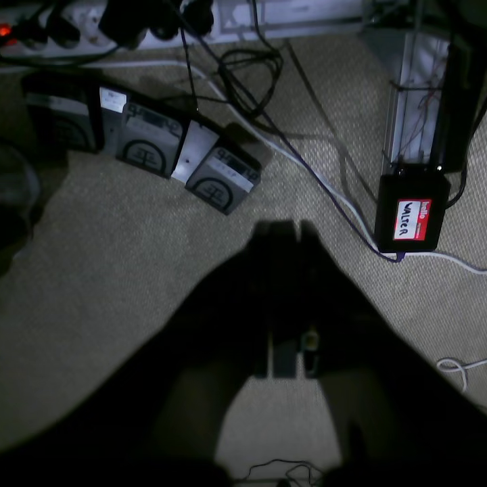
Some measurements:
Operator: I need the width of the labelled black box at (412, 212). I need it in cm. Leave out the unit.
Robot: 10.3
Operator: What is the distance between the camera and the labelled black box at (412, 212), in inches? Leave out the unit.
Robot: 22.7
